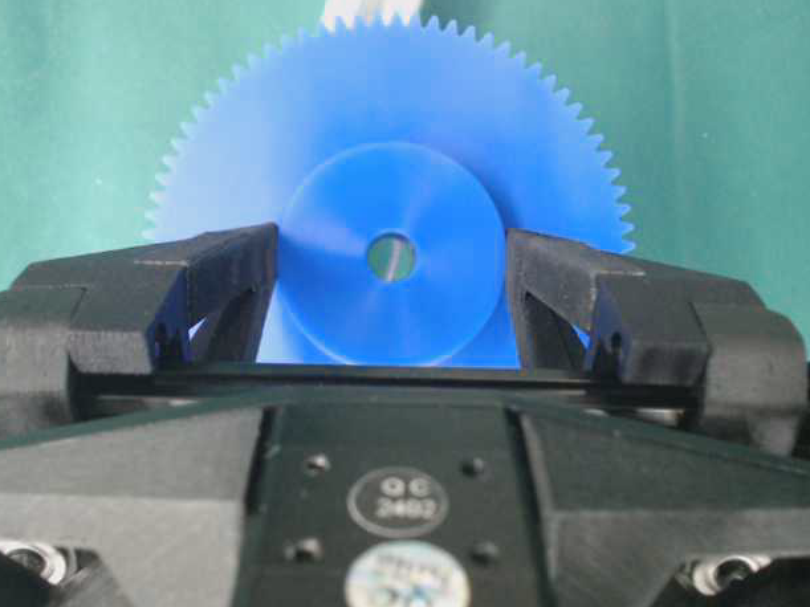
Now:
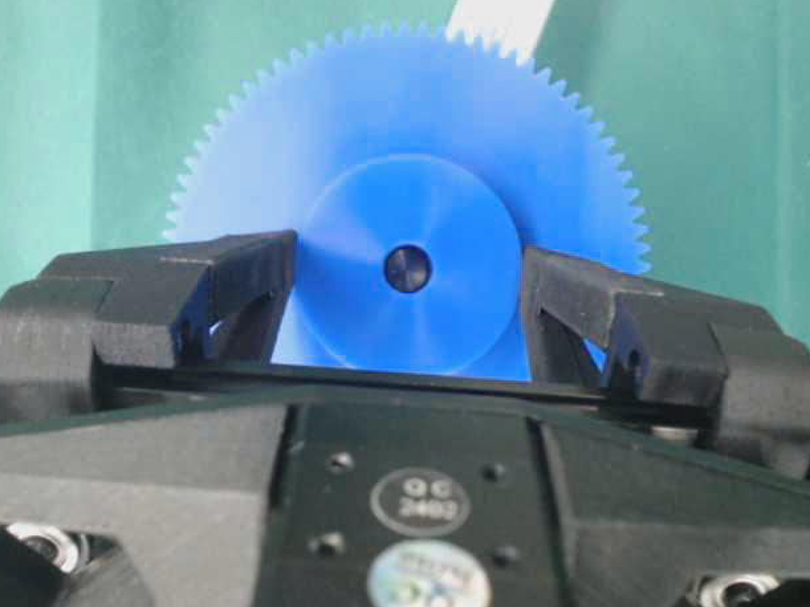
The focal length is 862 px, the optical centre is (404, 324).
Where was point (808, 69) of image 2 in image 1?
[696, 62]
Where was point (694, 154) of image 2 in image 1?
hidden
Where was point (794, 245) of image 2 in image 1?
[688, 240]
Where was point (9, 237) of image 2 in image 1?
out of view
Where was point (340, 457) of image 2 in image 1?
moved
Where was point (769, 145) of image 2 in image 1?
[659, 140]
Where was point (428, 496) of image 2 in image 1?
moved
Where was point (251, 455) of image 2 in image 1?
moved
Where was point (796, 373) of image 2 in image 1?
moved
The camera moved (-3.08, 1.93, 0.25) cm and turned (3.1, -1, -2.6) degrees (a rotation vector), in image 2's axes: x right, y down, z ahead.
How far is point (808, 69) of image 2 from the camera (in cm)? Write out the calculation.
Match in image 1: (696, 62)
Lens distortion: small
Corrected for the turn = (696, 62) rotated by (-3.1, 1, 2.6) degrees = (719, 124)
Shift in x = 719 − 808 = -89 px
Pixels from centre = 719 − 404 = 315 px
Depth = (focal length × move right − pixels from centre × move ahead) / shift = (862 × (-3.08) − 315 × 0.25) / (-89) = (-2654.96 − 78.75) / (-89) = -2733.71 / (-89) = 30.7 cm
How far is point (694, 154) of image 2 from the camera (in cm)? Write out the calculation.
Match in image 1: hidden, so can't triangulate
Depth by eye ≈ 30.4 cm
